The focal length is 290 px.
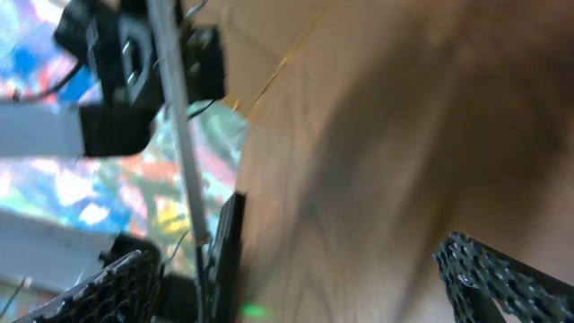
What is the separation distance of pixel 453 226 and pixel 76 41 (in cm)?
35.5

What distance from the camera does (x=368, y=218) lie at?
0.248 m

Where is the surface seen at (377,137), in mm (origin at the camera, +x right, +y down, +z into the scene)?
(91, -22, 287)

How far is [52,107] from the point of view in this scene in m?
0.274

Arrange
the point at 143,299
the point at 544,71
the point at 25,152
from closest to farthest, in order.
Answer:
the point at 143,299 < the point at 544,71 < the point at 25,152

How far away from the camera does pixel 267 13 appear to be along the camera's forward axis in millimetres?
668

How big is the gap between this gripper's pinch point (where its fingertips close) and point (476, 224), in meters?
0.135

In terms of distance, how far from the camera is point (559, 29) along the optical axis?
0.179 metres

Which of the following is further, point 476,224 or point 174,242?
point 174,242

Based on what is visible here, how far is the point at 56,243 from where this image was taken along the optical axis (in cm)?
32.2

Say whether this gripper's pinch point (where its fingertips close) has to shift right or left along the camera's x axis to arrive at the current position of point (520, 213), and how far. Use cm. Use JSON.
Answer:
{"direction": "right", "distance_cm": 12.5}

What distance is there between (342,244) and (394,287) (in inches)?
2.71

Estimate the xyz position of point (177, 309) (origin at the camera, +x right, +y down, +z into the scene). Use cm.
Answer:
(-13.8, 19.2, 37.1)

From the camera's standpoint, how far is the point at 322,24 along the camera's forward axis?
61.1 cm

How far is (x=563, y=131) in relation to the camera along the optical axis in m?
0.153

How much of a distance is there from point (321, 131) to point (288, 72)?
32.7cm

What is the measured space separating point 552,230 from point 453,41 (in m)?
0.180

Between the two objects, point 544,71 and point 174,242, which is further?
point 174,242

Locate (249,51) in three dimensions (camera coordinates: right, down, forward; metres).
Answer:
(-0.087, -0.271, 0.726)

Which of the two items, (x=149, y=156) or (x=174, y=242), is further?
(x=174, y=242)

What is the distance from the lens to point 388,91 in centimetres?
30.4

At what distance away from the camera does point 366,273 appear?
0.736 ft

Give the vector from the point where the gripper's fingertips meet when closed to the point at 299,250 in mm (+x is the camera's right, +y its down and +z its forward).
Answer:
(16, 63, 221)

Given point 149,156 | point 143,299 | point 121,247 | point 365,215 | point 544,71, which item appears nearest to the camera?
point 143,299

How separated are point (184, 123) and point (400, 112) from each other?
0.671ft

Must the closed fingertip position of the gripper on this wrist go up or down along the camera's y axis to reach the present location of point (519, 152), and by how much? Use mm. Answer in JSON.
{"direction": "up", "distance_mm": 39}

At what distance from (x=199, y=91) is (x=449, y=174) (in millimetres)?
204
